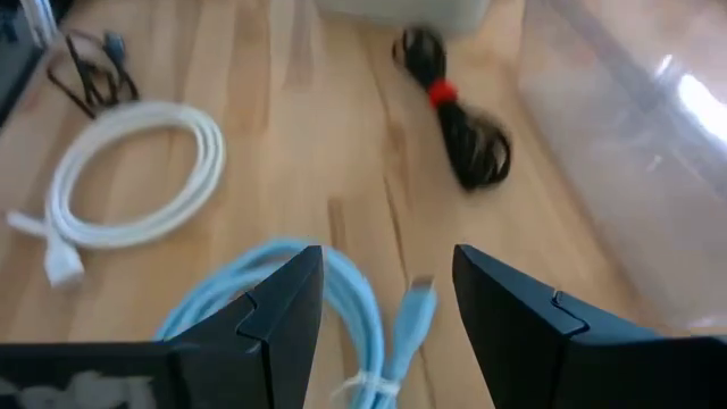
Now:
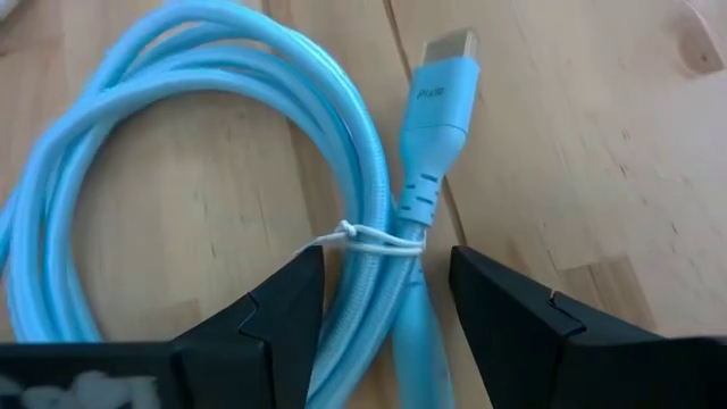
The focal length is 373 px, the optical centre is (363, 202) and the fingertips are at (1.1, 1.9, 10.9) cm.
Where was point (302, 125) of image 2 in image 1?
[343, 316]
